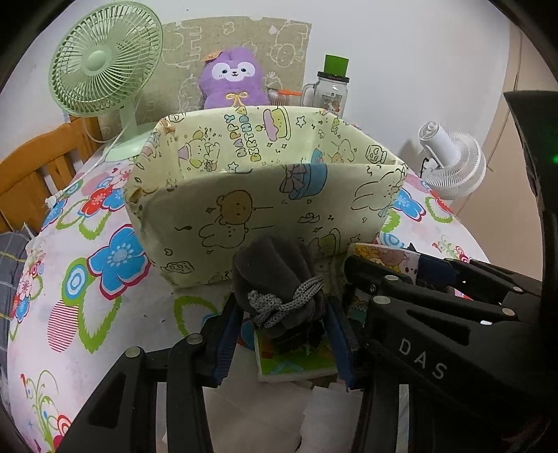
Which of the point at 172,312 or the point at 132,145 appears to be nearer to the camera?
the point at 172,312

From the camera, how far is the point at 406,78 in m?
0.456

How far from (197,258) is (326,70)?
461mm

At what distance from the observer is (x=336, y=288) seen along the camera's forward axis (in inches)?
6.92

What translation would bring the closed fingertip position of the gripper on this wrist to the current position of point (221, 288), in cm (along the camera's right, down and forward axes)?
(-4.8, 0.1, 3.6)

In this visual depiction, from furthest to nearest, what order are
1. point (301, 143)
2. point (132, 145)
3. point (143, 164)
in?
point (132, 145), point (301, 143), point (143, 164)

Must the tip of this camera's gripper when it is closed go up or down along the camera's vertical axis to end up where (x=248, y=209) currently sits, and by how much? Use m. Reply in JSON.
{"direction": "up", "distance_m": 0.054}

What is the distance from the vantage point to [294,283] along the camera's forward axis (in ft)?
0.335

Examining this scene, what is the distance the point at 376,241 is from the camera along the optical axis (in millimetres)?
219

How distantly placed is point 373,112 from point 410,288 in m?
0.689

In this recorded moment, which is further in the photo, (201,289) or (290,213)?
(201,289)

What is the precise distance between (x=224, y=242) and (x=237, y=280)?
1.36 inches

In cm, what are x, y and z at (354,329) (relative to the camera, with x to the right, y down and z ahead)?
(3.1, 3.6, 8.1)

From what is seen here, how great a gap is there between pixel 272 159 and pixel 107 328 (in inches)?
10.04

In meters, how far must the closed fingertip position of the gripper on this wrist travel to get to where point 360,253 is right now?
0.059

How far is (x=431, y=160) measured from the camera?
1.819ft

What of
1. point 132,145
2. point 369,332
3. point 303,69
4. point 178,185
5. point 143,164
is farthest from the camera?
point 303,69

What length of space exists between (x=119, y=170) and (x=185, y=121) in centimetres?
20.4

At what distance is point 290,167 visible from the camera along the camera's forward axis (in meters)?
0.108

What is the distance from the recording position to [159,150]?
0.146 metres

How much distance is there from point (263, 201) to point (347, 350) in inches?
3.33

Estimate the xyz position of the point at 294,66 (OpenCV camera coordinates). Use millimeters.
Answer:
(35, -452, 408)

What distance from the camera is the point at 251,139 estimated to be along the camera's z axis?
226 mm

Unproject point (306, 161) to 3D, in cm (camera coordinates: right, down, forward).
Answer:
(3.3, -10.9, 27.0)

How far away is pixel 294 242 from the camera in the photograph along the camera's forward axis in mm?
117

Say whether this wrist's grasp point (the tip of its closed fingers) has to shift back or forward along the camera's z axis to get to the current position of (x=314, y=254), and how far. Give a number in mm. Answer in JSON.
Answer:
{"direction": "forward", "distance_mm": 48}
